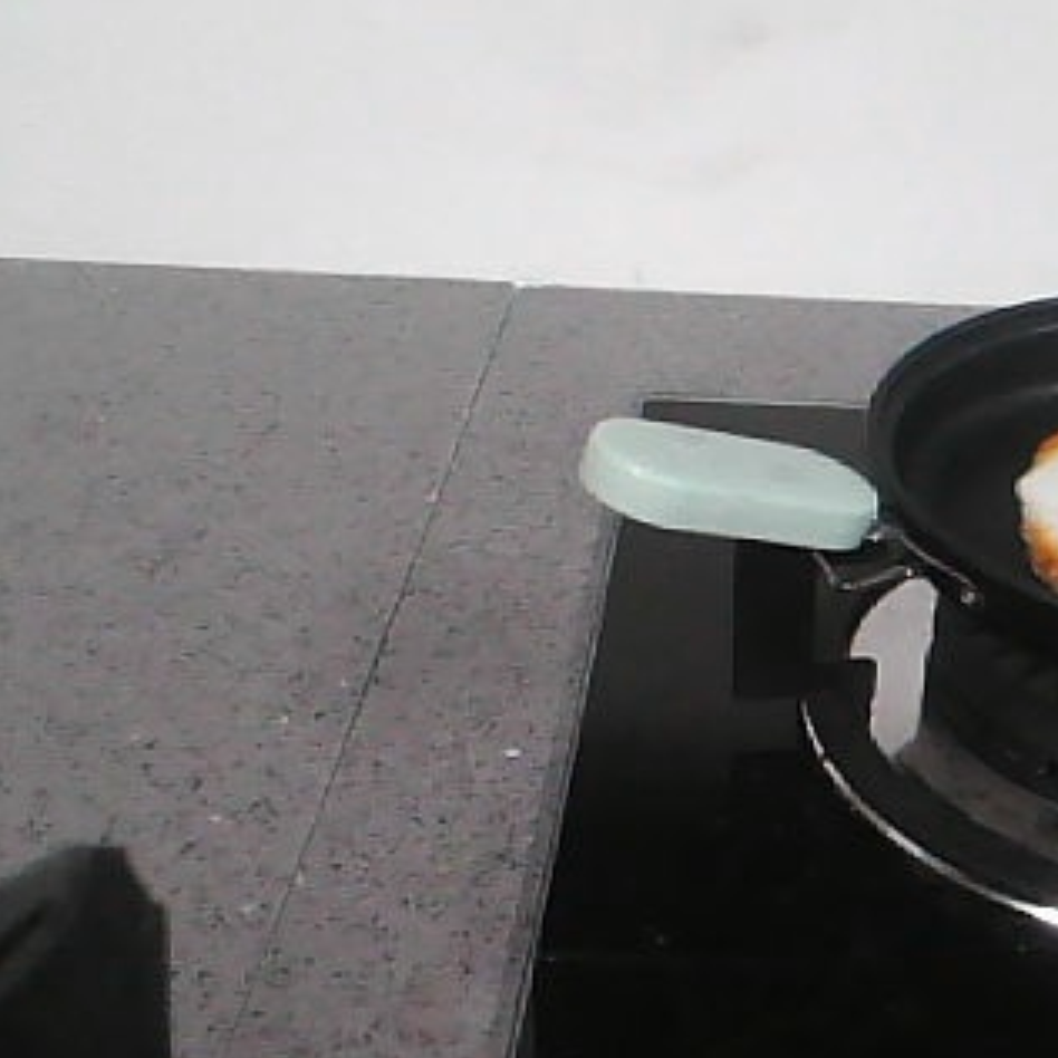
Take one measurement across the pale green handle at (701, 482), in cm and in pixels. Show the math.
Actual size ≈ 6.2 cm
Edge pixels: (581, 462), (875, 511)
Size in pixels = √((875 - 581)² + (511 - 462)²) = 298 px
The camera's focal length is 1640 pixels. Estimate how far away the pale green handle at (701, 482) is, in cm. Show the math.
Depth = focal length · actual size / size in pixels = 1640 · 6.2 / 298 = 34.1 cm
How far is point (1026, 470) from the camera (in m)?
0.43
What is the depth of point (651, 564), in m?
0.50
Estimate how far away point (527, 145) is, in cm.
63.9
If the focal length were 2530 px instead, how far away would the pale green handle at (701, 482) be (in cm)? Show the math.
Depth = focal length · actual size / size in pixels = 2530 · 6.2 / 298 = 52.6 cm
